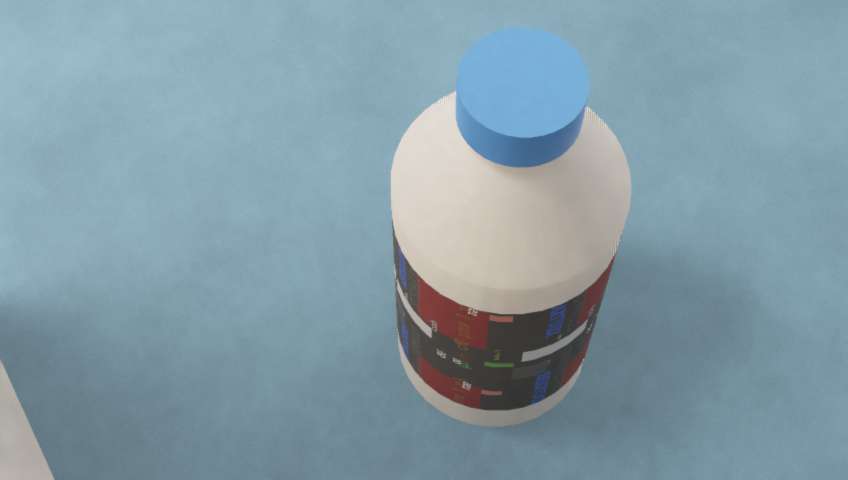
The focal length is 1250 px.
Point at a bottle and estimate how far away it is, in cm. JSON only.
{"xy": [505, 230], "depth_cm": 29.9}
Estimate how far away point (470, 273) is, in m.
0.307
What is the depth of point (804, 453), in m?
0.394
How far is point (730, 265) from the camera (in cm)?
42.5
